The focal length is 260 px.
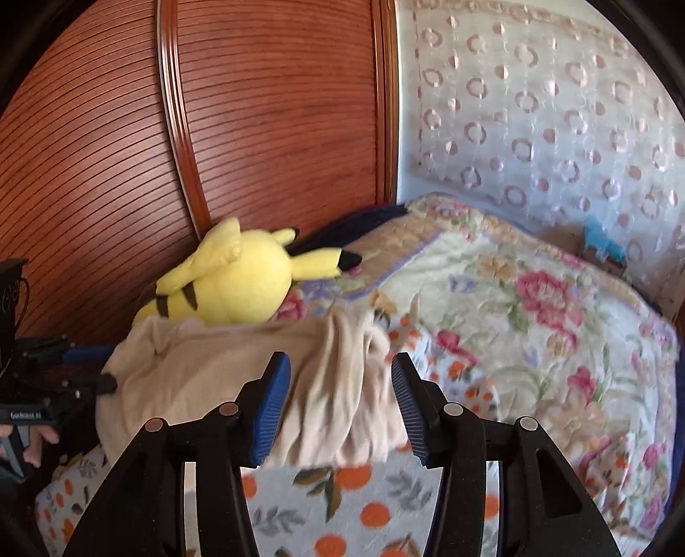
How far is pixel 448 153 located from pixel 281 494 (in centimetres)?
189.5

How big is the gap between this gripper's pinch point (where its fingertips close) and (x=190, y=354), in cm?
12.6

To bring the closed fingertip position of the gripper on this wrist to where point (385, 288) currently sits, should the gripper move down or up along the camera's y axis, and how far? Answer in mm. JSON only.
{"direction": "up", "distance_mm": 47}

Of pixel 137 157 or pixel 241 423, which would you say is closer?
pixel 241 423

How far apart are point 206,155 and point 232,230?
23.6cm

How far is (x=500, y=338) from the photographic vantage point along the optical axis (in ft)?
1.615

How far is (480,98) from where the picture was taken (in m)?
1.114

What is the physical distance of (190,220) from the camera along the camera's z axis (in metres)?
0.545

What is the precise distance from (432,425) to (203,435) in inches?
2.75

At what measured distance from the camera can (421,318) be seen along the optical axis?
533mm

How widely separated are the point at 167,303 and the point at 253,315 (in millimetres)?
167

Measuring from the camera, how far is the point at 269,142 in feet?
1.881

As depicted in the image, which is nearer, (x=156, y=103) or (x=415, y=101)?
(x=156, y=103)

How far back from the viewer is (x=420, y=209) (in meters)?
0.908

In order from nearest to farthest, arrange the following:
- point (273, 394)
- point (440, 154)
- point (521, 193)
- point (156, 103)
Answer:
point (273, 394) < point (156, 103) < point (521, 193) < point (440, 154)

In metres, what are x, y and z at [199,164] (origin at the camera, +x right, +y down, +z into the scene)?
(-0.310, -0.286, 0.476)

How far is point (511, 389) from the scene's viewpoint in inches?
15.73

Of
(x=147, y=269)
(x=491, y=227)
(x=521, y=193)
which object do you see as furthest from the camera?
(x=521, y=193)

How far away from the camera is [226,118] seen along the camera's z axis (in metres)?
0.465

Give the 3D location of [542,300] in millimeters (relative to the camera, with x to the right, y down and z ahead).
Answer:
(549, 17, 568)

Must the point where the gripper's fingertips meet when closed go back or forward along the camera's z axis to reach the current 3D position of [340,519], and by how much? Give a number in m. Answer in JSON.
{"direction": "back", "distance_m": 0.026}

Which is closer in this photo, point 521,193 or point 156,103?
point 156,103

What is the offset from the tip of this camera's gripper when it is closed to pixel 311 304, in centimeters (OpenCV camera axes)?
(-5.6, -1.6, 38.4)

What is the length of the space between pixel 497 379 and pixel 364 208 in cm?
73.8

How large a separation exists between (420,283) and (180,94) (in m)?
0.691

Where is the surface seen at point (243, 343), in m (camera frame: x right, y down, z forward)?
(-0.074, 0.038, 0.190)

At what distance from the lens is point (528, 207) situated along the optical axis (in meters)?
1.273
